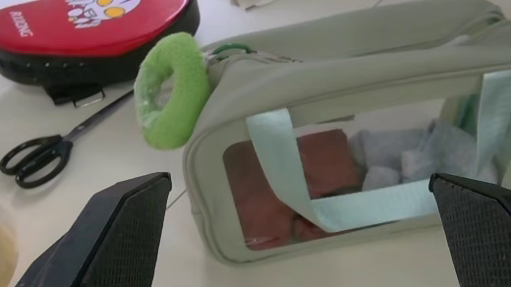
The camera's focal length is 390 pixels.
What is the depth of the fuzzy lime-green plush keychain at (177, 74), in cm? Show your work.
True size ~ 6.7 cm
Edges: (146, 141), (194, 39)
Size in the image = sqrt((194 - 146)**2 + (141 - 39)**2) = 113 px
Depth = focal length * true size / size in the image = 390 * 6.7 / 113 = 23.1 cm
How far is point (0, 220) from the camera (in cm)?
34.4
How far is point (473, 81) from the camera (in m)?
0.221
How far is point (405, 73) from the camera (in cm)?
21.3
